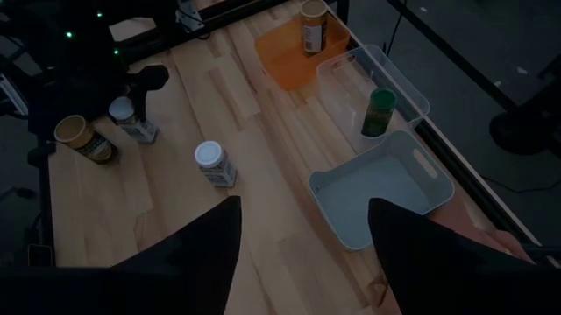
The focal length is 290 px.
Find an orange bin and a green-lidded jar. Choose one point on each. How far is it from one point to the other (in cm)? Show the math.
Orange bin: at (291, 66), depth ≈ 67.0 cm
Green-lidded jar: at (382, 96), depth ≈ 47.7 cm
Difference in the image plane ≈ 18.5 cm
Depth difference = 67.0 - 47.7 = 19.3 cm
Distance = √(difference in the image plane² + depth difference²) = √(18.5² + 19.3²) = 26.7 cm
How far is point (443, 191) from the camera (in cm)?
45.5
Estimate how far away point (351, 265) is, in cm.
46.8
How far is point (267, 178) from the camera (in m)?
0.554
